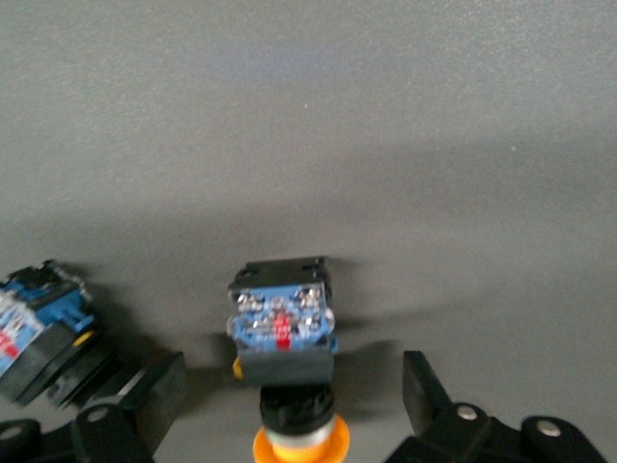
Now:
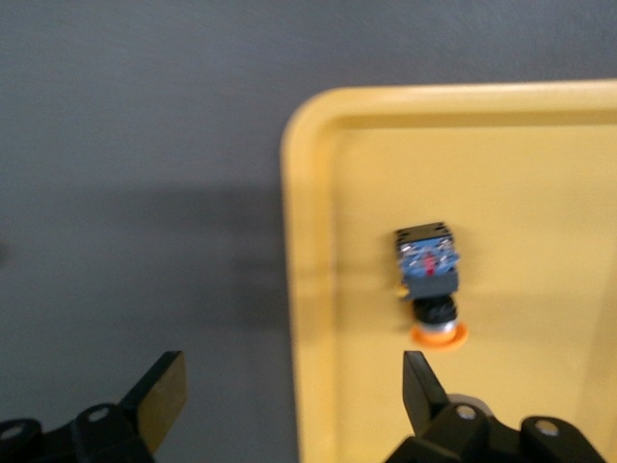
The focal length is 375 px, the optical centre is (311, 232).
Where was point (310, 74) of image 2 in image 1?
out of view
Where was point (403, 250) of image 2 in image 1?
moved
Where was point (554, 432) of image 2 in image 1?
on the gripper
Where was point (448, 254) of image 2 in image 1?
moved
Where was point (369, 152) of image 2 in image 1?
out of view
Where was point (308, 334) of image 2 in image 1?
out of view
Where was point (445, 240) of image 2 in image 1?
moved
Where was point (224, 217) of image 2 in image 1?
out of view
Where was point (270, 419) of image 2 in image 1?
out of view
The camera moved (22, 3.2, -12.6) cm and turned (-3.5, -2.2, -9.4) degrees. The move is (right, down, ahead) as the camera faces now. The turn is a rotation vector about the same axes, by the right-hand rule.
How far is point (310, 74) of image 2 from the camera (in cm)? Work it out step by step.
In image 1: out of view, so can't triangulate
Depth ≈ 22.8 cm
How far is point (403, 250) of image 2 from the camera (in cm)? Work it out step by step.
In image 1: it moved, so can't triangulate
Depth ≈ 22.6 cm
